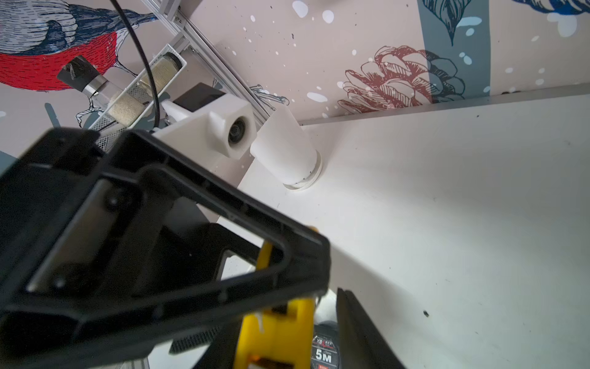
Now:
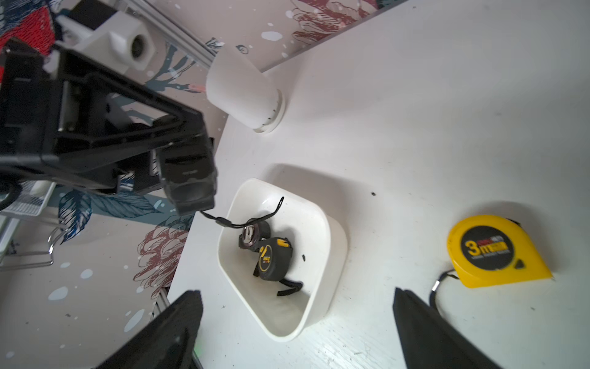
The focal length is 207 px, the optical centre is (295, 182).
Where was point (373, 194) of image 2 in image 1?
[426, 314]
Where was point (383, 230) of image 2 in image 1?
out of view
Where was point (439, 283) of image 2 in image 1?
out of view
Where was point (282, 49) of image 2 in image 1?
[324, 110]
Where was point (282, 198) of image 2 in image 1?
hidden
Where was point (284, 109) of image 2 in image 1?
[320, 172]
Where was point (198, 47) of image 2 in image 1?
[243, 91]
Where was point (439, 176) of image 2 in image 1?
[517, 323]
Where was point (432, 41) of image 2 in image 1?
[501, 157]
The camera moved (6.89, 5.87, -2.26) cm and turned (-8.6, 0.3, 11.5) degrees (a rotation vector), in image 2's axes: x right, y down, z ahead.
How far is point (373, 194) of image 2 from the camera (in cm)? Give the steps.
Match in image 1: (426, 314)
Lens distortion: small, but non-square pixels can throw off triangulation
Depth by eye ≈ 28.7 cm
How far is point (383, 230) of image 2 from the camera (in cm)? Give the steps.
Match in image 1: out of view, so can't triangulate
Depth by eye ≈ 26.5 cm
